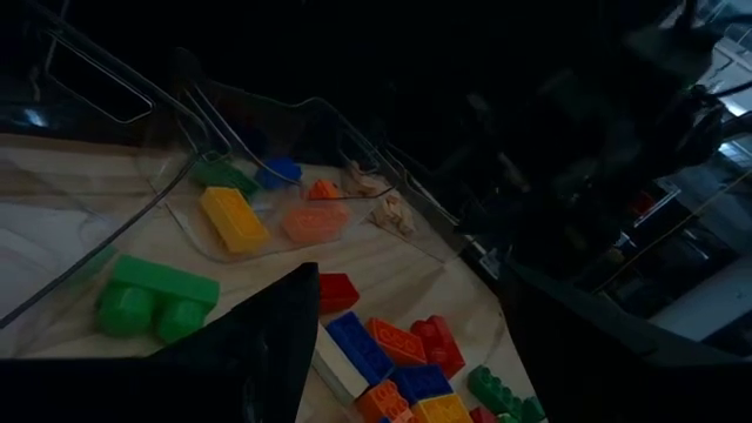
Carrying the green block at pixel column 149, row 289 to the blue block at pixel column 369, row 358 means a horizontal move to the right in the frame.
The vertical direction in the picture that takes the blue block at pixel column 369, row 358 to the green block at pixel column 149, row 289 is up.
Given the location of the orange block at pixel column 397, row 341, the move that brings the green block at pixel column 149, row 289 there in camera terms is 16.6 centimetres right, 7.8 centimetres down and 13.8 centimetres forward.
